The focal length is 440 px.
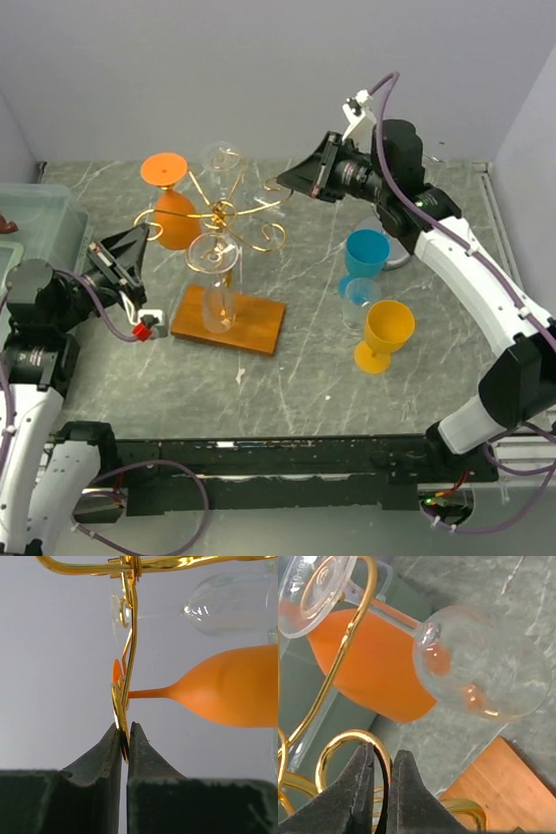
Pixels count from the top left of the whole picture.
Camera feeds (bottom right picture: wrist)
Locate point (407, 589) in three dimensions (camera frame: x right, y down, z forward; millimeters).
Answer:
(-14, -146, 610)

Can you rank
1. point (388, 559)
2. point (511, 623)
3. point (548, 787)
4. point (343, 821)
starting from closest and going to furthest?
point (343, 821), point (548, 787), point (511, 623), point (388, 559)

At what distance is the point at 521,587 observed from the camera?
564 millimetres

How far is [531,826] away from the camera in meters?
0.448

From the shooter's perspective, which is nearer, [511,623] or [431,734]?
[511,623]

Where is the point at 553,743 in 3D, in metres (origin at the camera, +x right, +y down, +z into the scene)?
(0.145, 0.052, 0.471)

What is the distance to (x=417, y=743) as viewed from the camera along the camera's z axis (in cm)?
61.1

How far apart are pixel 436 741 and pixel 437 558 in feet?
0.981

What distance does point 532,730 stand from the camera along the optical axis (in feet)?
1.620

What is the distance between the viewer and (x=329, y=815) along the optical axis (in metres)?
0.086

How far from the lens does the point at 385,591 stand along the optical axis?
0.574 metres

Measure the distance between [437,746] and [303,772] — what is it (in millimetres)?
196

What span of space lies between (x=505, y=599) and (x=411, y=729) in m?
0.220

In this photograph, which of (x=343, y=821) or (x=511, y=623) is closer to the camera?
(x=343, y=821)

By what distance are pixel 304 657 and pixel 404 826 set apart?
0.510m

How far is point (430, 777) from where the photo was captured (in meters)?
0.577

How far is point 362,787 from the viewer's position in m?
0.104
